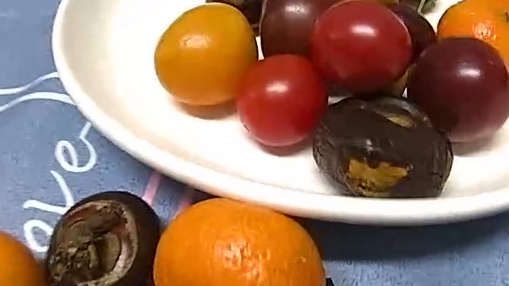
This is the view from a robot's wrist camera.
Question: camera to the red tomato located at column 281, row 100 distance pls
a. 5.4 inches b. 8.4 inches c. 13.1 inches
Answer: a

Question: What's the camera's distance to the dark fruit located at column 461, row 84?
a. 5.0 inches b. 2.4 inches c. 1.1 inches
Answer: a

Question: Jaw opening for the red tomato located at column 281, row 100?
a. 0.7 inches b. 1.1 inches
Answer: b

